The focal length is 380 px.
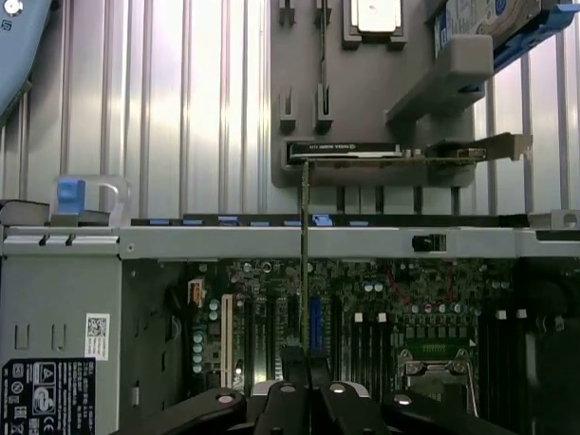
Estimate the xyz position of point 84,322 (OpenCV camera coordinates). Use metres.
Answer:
(-0.114, 0.058, 0.203)

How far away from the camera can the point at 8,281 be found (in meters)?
0.202

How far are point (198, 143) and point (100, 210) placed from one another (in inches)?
6.22

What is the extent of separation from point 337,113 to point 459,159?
5.11 inches

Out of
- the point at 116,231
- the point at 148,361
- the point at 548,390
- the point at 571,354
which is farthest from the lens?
the point at 548,390

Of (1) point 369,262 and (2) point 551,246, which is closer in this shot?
(2) point 551,246

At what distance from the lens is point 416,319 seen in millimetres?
358

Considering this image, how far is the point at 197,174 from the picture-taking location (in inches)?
14.73

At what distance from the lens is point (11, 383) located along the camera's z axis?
0.199 m

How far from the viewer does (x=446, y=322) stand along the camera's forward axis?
35.9 centimetres

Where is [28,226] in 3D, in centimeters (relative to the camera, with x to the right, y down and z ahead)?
(-15.7, 0.5, 22.0)

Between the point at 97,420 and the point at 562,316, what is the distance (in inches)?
14.22

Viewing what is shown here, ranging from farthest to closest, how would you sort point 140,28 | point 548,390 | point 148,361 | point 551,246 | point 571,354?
point 140,28, point 548,390, point 571,354, point 148,361, point 551,246

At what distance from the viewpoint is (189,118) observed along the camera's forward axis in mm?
377

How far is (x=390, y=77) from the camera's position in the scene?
0.383 meters

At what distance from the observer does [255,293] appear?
0.353m

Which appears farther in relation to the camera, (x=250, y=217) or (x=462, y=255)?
(x=250, y=217)

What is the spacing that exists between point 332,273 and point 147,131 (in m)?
0.232

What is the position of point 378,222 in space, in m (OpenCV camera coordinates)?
(0.085, 0.005, 0.363)

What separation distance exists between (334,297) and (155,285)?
0.168 metres

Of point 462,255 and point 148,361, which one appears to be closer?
point 462,255

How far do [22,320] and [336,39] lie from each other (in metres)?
0.357

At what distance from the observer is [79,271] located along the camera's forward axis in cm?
20.4
